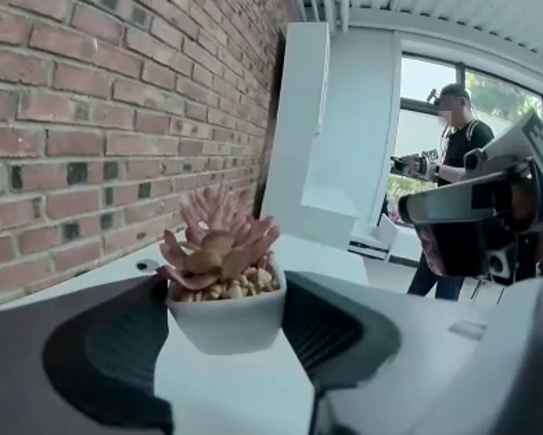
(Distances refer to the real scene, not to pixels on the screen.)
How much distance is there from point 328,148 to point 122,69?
2390mm

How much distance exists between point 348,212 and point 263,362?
1.16m

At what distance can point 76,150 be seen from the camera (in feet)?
0.85

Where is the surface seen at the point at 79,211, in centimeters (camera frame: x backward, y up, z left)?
(-30.4, -0.5, 36.6)

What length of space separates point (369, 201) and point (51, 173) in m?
2.73

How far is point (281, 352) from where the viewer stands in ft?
1.13

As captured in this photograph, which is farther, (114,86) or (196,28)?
(196,28)

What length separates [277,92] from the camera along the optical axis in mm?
1313

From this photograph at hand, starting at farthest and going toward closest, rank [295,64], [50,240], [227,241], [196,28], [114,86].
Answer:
1. [295,64]
2. [196,28]
3. [114,86]
4. [50,240]
5. [227,241]

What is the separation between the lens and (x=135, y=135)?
0.38m

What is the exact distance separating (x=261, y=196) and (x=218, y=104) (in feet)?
3.06

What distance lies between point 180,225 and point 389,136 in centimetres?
250.5

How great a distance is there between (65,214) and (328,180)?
8.204 feet

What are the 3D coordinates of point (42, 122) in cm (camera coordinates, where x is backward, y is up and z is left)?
(-18.2, 13.3, 35.3)

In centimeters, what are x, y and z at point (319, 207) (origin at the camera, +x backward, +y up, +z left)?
(-132.4, 6.1, -29.9)

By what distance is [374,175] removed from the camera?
239.3 centimetres

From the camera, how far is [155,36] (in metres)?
0.32

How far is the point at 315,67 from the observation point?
1.07 m

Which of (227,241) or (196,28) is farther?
(196,28)

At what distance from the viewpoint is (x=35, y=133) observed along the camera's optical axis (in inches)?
6.99

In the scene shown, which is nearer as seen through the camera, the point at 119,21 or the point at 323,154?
the point at 119,21

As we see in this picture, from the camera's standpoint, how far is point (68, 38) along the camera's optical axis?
0.15m

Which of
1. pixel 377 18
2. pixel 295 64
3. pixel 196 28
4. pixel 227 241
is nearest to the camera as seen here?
pixel 227 241
